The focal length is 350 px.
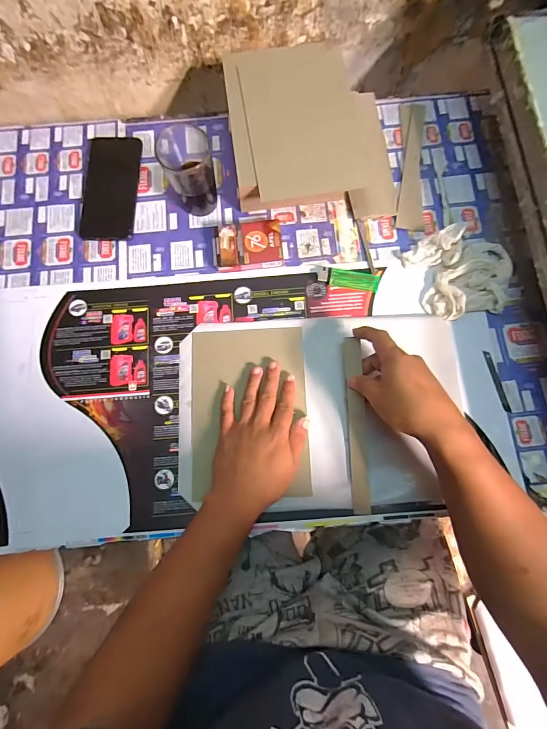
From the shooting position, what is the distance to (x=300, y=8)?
509 mm

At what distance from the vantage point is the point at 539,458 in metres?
0.424

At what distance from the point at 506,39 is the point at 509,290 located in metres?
0.306

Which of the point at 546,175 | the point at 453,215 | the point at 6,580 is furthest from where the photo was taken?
the point at 6,580

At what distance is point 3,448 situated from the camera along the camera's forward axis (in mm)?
434

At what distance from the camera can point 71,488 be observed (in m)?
0.421

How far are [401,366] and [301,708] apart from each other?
1.013 ft

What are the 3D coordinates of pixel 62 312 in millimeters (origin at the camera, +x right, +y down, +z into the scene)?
(-285, -70, 476)

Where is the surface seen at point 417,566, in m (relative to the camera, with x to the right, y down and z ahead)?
(0.181, 0.254, 0.444)

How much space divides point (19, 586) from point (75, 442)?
77.1 cm

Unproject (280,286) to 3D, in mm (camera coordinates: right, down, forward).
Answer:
(10, -107, 479)

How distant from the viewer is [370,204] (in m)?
0.498

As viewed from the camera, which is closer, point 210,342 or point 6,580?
point 210,342

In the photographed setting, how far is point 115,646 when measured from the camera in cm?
29.3

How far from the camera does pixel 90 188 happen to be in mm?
647

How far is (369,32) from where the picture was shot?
1.799 ft

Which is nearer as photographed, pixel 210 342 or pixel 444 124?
pixel 210 342

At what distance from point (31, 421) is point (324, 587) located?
1.405ft

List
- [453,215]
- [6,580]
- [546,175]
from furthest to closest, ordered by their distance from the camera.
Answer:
[6,580] → [453,215] → [546,175]

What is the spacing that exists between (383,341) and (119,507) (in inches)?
14.31

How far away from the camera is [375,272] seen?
47.9cm

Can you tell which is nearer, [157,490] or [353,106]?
[157,490]

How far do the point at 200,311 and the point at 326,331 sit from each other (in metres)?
0.171
